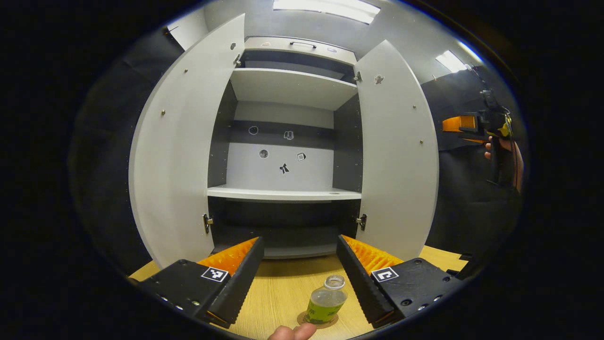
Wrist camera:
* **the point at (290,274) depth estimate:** 40.7cm
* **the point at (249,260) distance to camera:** 9.8cm
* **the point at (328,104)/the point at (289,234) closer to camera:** The point at (289,234)
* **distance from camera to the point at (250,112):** 60.1cm
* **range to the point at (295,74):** 40.6cm
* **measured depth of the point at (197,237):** 23.7cm
